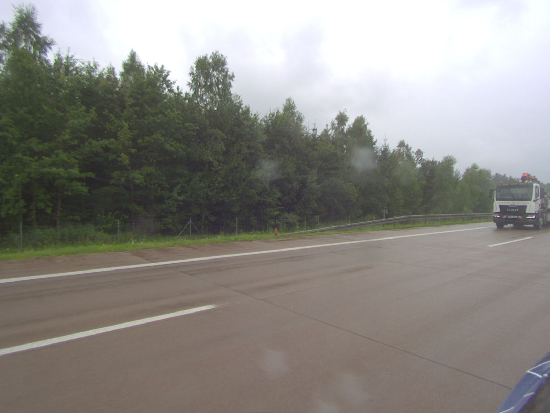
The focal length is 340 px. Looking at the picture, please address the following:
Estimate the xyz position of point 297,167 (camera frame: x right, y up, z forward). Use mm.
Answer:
(2524, 4214, 38146)

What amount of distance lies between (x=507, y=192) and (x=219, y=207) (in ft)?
69.2

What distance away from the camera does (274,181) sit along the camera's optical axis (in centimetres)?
3377

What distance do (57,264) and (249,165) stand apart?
24467 millimetres

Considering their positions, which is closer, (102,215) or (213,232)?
(102,215)

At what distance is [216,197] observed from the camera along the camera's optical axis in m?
27.2

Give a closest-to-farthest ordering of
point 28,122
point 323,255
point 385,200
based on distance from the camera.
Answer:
point 323,255
point 28,122
point 385,200

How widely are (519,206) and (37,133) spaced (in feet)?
101

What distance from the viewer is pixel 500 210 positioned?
23033 millimetres

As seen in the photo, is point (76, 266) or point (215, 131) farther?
point (215, 131)

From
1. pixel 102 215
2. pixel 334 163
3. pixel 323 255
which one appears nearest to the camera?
pixel 323 255

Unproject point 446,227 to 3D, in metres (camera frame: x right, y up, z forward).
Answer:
(10.85, -1.29, 21.99)

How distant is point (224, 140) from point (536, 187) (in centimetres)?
2324

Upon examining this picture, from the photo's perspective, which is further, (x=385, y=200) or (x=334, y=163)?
(x=385, y=200)

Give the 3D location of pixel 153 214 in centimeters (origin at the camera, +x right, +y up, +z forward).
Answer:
(-955, -58, 2653)

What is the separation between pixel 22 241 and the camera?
18170mm

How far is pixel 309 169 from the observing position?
3821cm

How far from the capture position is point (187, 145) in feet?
97.4

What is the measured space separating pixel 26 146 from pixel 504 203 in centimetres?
2992

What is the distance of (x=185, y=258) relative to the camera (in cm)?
895

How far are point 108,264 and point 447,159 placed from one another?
215 feet

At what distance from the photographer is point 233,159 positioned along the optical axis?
28.9 m

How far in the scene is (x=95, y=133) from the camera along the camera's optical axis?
30.6 metres
